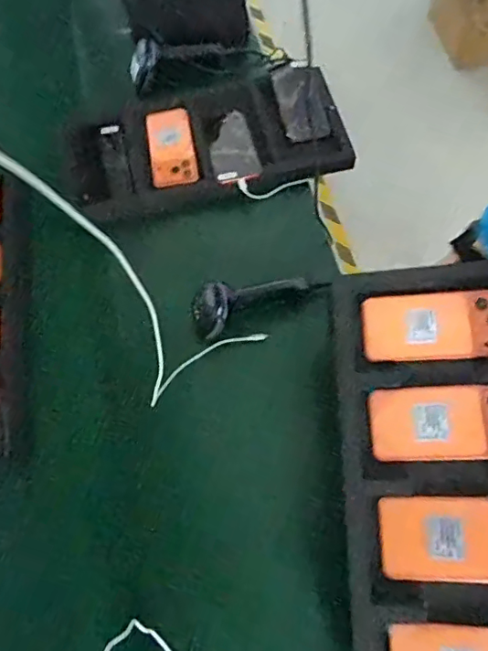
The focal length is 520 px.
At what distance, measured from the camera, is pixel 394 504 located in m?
0.54

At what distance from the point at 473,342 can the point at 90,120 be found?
2.394ft

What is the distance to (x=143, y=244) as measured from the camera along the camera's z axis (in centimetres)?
86.6

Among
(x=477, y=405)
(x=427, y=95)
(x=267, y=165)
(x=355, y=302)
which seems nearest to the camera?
(x=477, y=405)

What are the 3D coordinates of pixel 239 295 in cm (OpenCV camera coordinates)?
(-0.6, -4.3, 75.7)

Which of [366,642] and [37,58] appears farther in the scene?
[37,58]

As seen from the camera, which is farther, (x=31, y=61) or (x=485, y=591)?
(x=31, y=61)

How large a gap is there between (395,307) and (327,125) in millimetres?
435

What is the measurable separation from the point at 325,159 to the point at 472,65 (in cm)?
140.7

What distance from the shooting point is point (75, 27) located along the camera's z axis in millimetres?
933

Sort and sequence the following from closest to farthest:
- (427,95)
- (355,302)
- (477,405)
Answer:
(477,405) → (355,302) → (427,95)

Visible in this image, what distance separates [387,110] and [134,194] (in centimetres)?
187.7

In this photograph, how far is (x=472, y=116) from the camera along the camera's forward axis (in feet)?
7.38

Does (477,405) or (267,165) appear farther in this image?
(267,165)

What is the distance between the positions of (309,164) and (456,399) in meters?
0.49

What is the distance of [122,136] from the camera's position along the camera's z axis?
3.004 ft

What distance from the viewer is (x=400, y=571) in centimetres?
51.1

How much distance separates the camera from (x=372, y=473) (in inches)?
21.72

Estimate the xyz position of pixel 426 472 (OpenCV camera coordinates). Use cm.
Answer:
(19.0, 15.3, 54.3)

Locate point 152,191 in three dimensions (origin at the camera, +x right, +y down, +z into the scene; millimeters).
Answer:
(-156, -227, 883)

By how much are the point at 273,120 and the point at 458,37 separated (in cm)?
127.3

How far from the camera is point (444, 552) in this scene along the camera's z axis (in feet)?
1.68

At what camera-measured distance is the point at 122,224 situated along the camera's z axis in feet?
2.85
